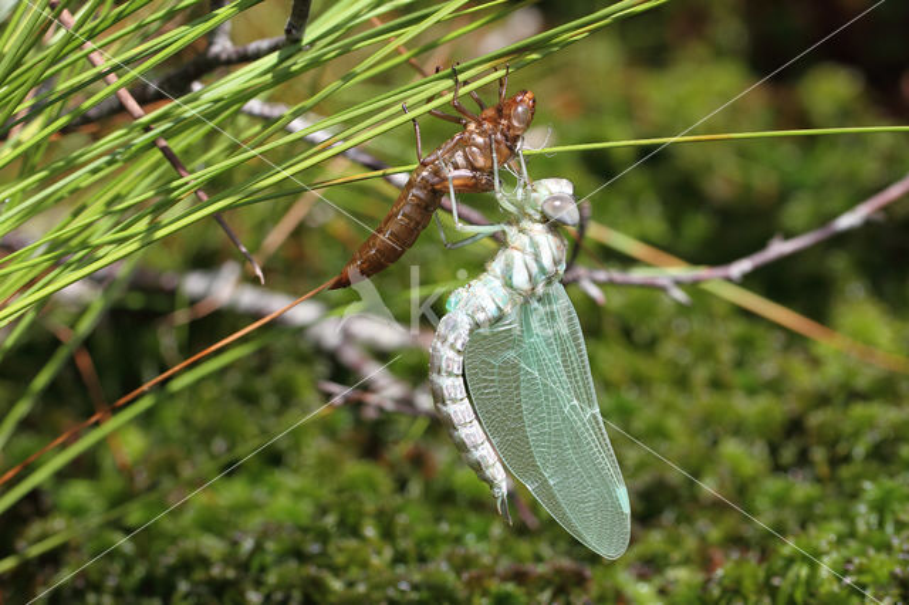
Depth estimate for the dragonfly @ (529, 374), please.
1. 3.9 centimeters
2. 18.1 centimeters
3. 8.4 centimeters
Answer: 2
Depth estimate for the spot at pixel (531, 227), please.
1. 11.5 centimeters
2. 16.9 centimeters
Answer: 2
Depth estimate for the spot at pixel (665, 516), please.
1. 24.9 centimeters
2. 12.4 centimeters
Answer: 1
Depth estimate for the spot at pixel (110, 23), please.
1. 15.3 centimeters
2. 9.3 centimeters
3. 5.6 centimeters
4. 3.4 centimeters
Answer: 1
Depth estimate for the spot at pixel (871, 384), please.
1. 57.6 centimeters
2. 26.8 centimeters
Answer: 2
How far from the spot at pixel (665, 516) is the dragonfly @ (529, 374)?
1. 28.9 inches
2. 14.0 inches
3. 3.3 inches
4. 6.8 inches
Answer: 3
